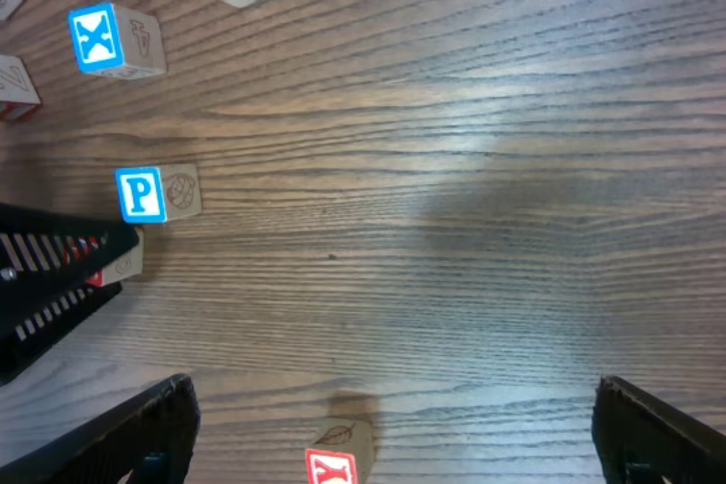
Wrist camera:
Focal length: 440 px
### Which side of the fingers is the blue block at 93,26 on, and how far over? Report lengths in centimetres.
Left: 15.3 centimetres

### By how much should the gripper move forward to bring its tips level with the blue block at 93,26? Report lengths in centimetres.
17.1 centimetres

